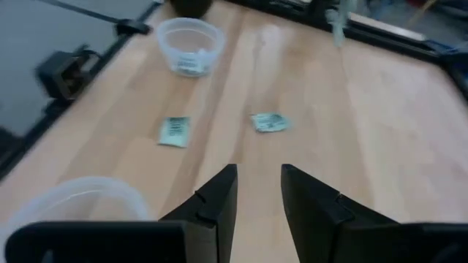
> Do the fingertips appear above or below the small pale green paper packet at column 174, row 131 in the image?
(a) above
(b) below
(b)
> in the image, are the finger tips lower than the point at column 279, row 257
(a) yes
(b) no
(b)
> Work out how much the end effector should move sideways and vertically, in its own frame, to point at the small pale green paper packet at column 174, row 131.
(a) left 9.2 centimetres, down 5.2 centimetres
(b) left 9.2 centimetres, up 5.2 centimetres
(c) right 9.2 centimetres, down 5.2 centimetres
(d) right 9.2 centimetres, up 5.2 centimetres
(a)
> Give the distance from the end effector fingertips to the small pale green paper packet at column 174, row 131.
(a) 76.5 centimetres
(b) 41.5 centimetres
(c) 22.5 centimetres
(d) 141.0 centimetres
(c)
